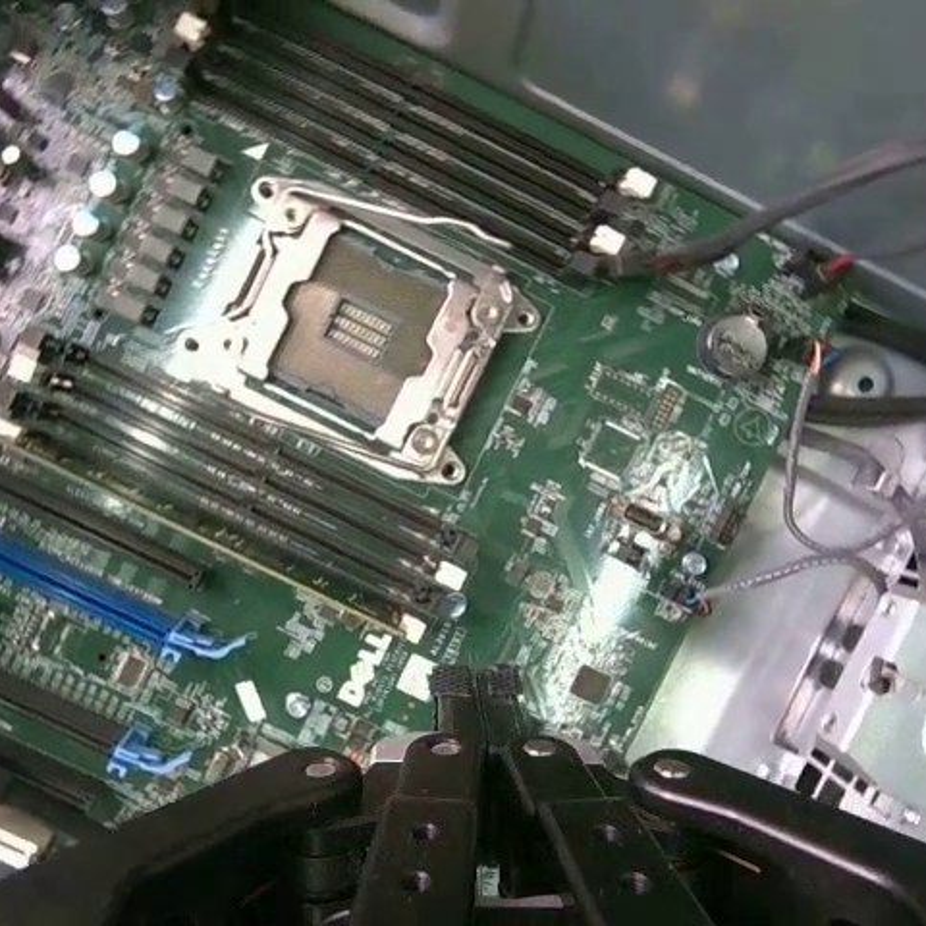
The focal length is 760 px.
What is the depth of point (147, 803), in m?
0.26
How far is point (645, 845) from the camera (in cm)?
8.2
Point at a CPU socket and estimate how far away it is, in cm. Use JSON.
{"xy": [359, 326], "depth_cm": 25.0}
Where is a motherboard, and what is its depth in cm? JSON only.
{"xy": [251, 406], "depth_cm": 25.0}
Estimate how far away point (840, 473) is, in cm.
27.4
